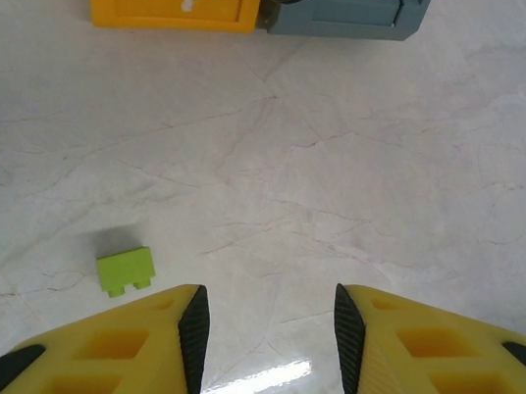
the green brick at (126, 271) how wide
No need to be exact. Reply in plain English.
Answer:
The physical width of the green brick at (126, 271) comes out to 0.02 metres.
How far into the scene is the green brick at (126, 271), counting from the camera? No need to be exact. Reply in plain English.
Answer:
The green brick at (126, 271) has a depth from the camera of 0.23 metres.
